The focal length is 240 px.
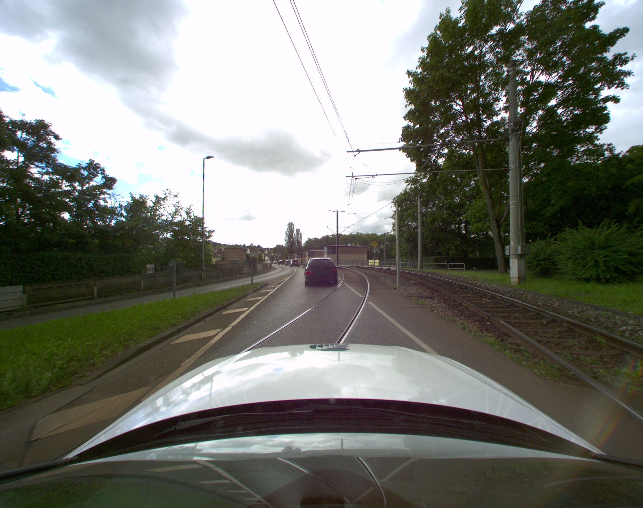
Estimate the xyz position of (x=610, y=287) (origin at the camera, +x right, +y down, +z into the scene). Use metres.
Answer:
(9.56, 1.17, 8.09)

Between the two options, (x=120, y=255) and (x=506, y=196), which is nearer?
(x=120, y=255)

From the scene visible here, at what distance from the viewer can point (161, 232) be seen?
50.3 feet

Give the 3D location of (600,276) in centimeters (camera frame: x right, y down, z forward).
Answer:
(1051, 92, 922)

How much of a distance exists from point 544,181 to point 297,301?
16.7m

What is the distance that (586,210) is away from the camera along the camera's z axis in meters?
15.8

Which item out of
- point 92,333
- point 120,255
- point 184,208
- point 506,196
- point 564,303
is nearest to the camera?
point 92,333

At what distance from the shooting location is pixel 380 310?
21.4ft

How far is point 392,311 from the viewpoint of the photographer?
6392mm

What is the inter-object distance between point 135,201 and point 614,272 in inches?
935

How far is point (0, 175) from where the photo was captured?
946 centimetres

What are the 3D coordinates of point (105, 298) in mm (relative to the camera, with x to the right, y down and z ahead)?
(-10147, 2102, 11084)

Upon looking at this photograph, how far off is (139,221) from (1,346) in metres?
12.8

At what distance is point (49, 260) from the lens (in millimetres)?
10585

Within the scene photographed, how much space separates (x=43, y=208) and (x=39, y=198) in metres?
0.49

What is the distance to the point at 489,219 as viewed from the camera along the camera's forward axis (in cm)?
2149

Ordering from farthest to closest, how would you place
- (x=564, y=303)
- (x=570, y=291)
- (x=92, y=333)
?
(x=570, y=291)
(x=564, y=303)
(x=92, y=333)

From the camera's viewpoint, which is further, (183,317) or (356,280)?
(356,280)

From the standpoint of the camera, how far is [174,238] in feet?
60.6

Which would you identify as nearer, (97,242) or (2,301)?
(2,301)

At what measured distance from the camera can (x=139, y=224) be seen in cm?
1471

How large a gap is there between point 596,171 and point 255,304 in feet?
63.7

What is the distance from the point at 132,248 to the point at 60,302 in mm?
5652
